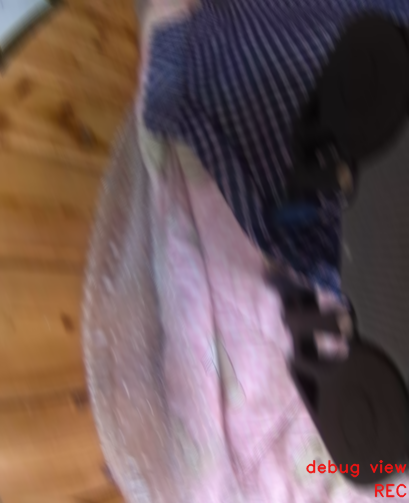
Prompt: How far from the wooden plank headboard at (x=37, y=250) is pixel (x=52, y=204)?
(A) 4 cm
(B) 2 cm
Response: A

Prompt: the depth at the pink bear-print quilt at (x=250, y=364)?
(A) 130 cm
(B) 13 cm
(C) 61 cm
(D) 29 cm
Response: B

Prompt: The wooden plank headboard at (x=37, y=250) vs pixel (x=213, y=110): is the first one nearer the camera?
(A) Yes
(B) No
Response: A

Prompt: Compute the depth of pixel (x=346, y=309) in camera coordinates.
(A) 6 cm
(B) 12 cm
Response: A

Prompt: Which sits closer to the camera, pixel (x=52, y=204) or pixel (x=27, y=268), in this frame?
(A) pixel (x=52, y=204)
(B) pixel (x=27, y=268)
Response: B

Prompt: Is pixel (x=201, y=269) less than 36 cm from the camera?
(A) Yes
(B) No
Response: A

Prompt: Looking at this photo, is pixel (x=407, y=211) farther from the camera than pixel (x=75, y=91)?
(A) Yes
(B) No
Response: B

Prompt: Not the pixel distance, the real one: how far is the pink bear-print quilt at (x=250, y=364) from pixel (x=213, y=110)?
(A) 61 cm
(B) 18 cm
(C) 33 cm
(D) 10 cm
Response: B

